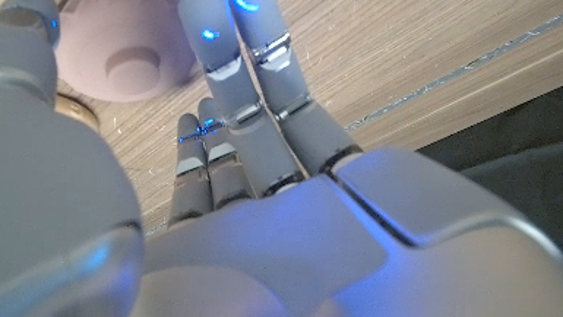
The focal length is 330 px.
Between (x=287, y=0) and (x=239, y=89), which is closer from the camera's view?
(x=239, y=89)

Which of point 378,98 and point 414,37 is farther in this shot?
point 378,98

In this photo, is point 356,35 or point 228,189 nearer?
point 228,189

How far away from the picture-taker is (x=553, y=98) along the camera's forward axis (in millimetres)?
550

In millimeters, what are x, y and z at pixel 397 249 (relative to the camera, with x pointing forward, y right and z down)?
(68, 21, 15)

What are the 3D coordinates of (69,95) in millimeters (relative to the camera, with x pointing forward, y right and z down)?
(181, -131, -35)

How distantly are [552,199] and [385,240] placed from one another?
581 millimetres

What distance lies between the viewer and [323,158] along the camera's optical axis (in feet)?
0.342

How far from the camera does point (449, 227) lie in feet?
0.226

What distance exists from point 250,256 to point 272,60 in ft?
0.212

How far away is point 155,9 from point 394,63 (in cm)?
21.8

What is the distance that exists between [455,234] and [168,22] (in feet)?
0.446

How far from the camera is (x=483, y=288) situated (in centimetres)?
6.1

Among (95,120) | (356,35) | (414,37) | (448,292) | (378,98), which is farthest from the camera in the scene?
(378,98)

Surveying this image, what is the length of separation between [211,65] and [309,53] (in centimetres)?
14.5

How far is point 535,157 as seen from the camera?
549 millimetres

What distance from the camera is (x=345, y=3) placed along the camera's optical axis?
0.663ft

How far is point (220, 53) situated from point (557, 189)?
0.588 metres

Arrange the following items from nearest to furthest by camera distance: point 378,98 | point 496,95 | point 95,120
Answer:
1. point 95,120
2. point 378,98
3. point 496,95

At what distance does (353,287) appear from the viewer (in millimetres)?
64

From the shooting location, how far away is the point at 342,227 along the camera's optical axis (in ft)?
0.237

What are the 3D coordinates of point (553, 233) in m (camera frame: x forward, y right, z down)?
(0.531, 0.361, 0.089)

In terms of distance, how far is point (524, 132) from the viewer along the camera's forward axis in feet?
1.836
